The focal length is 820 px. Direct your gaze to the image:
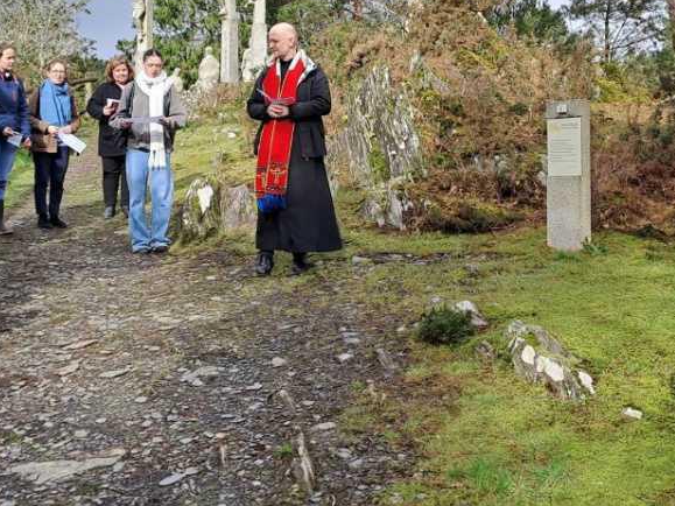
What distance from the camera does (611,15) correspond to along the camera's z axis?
895 inches

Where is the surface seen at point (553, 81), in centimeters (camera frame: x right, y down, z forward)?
(294, -235, 1079)

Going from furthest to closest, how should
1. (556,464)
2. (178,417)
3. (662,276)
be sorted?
(662,276) → (178,417) → (556,464)

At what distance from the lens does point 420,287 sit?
282 inches

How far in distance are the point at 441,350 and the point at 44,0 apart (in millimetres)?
31504

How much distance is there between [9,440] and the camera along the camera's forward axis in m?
4.87

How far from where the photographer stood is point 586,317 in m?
5.69

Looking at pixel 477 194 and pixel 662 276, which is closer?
pixel 662 276

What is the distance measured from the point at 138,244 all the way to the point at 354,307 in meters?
3.79

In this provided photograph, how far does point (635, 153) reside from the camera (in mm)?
9738

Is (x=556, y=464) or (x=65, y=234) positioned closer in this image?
(x=556, y=464)

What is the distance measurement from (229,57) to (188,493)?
20443 mm

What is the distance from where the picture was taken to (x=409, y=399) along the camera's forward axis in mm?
4878

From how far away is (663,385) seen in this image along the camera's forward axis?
14.9ft

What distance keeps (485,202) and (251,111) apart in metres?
3.26

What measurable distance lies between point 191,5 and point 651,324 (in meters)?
30.1

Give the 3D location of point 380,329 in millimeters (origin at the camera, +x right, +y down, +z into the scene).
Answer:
(331, 560, 6132)

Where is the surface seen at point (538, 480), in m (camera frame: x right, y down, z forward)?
(0.93, 1.05, 3.76)

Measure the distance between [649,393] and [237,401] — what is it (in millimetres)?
2420

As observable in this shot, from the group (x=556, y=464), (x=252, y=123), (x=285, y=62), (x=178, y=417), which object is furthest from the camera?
(x=252, y=123)

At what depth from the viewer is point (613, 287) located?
6476mm

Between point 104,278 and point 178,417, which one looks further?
point 104,278

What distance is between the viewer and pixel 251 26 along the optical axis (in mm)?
24177
